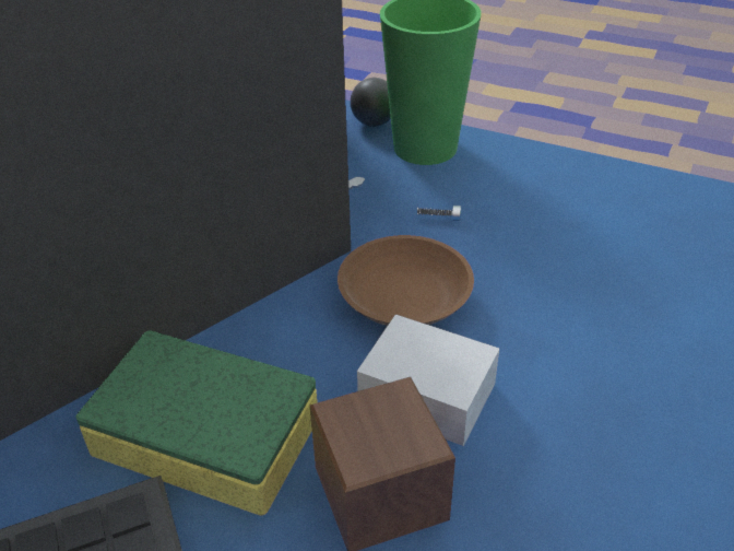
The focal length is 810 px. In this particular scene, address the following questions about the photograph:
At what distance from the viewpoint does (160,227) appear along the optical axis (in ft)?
1.305

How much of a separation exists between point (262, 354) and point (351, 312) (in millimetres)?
58

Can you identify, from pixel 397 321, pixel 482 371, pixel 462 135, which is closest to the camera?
pixel 482 371

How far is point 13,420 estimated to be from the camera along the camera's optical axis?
0.396 meters

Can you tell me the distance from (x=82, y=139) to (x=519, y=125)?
154.8 centimetres

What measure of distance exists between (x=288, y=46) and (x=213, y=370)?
0.530 feet

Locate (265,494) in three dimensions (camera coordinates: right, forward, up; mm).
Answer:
(-44, 356, -96)

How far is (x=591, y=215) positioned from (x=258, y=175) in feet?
0.750

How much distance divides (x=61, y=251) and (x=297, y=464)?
0.147 m

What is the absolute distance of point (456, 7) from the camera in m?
0.550

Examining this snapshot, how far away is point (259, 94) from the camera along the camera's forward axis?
39.8cm

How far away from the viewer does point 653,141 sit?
1737 mm

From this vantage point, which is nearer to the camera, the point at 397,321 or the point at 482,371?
the point at 482,371

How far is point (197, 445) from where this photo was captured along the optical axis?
357 mm

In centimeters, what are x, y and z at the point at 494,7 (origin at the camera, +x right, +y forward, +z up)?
(35.7, 229.1, 75.3)

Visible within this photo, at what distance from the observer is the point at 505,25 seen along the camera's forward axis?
2.195m

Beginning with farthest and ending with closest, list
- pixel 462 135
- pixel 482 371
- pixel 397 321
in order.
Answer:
pixel 462 135
pixel 397 321
pixel 482 371

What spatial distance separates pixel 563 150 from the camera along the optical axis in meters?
0.590

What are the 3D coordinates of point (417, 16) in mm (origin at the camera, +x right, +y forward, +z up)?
(35, 560, 178)

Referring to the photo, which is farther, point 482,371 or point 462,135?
point 462,135

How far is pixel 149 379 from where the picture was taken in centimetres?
38.7

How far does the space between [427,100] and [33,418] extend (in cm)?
31.2
